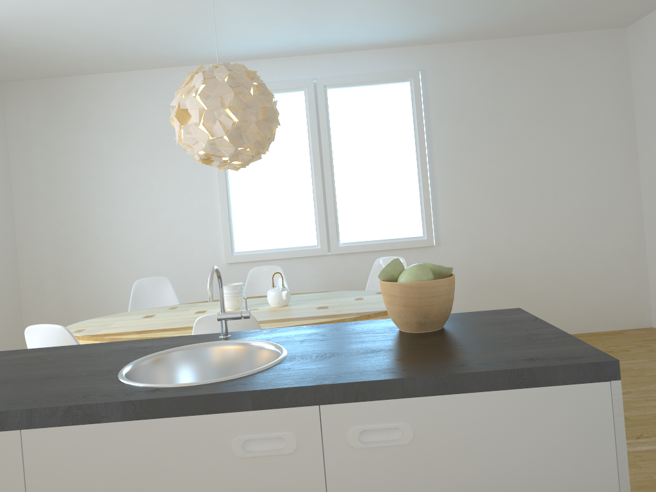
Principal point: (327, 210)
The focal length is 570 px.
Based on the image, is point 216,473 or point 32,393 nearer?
point 216,473

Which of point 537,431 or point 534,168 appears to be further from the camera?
point 534,168

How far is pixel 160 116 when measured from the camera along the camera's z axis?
16.8ft

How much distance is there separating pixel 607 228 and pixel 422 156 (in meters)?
1.79

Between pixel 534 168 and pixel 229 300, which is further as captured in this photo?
pixel 534 168

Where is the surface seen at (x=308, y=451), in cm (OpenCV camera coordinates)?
(-4, 48, 113)

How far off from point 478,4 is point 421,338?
3377mm

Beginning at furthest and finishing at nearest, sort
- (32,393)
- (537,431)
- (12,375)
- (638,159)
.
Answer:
(638,159) → (12,375) → (32,393) → (537,431)

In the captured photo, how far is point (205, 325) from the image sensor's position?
2.42 meters

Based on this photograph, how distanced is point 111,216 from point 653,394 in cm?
442

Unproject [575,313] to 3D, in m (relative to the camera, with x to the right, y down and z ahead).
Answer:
(2.23, 0.93, 5.10)

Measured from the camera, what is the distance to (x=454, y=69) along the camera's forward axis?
5.11m

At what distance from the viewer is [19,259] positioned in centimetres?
514

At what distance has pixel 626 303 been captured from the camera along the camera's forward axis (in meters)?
5.09

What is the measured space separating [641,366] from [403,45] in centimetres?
318

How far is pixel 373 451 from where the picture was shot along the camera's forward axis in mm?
1128

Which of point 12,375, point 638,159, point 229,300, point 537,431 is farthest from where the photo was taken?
point 638,159

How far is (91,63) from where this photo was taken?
4802mm

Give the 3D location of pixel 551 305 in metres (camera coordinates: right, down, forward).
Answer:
(2.01, 0.85, 5.10)

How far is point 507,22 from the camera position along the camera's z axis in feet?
15.2

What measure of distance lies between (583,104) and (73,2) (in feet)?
13.8

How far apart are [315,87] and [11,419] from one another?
430cm

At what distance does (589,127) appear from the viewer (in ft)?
16.7
